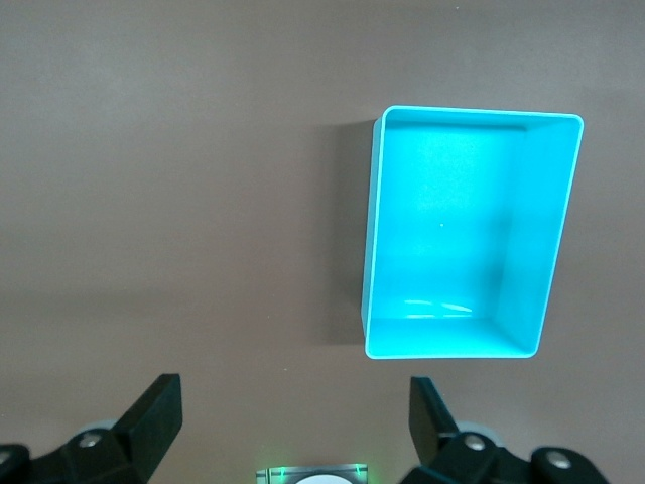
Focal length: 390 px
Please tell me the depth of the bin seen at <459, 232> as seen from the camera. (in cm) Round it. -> I'd say 59 centimetres.
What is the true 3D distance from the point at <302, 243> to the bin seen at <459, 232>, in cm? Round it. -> It's about 23 centimetres.
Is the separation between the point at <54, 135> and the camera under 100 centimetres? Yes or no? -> yes
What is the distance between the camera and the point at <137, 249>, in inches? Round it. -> I'd say 22 inches.
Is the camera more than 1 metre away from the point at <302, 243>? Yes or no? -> no
